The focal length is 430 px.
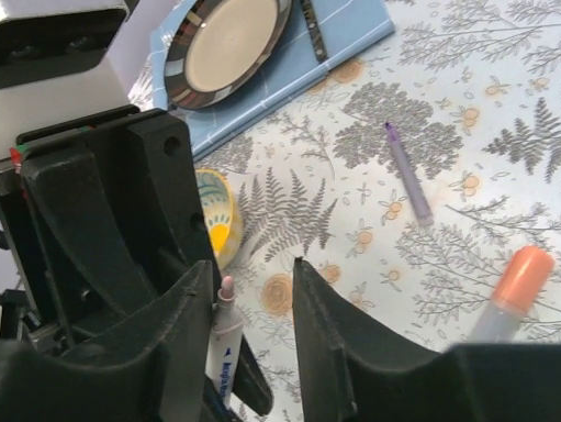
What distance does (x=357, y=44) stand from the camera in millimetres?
435

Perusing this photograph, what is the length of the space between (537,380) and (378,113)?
398mm

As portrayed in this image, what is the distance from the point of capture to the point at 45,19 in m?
0.111

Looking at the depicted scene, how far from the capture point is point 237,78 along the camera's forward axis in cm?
52.9

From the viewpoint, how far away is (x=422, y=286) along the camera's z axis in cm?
33.5

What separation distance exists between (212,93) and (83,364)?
1.666 feet

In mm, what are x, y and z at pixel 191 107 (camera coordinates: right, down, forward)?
(-114, -132, 545)

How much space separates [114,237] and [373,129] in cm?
31.0

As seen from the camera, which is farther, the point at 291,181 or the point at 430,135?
the point at 291,181

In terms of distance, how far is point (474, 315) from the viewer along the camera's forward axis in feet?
1.011

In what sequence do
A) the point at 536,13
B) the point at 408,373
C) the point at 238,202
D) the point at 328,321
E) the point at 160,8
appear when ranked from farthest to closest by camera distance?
the point at 160,8 > the point at 238,202 > the point at 536,13 > the point at 328,321 > the point at 408,373

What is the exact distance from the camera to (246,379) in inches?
6.53

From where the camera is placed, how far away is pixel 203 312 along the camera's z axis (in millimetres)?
122

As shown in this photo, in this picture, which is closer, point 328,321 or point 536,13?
point 328,321

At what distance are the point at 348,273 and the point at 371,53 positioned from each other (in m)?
0.225

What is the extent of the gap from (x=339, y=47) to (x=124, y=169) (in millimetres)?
353

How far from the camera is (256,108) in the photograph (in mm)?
487

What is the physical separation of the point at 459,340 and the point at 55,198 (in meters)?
0.280

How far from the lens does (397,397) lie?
48 millimetres

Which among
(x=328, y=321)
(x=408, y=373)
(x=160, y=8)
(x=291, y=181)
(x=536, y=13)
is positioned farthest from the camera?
(x=160, y=8)

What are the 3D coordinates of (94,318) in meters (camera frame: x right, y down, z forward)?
(-0.076, 0.044, 0.172)

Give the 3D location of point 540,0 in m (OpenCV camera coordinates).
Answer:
(0.209, -0.170, 0.358)

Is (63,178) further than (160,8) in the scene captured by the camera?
No
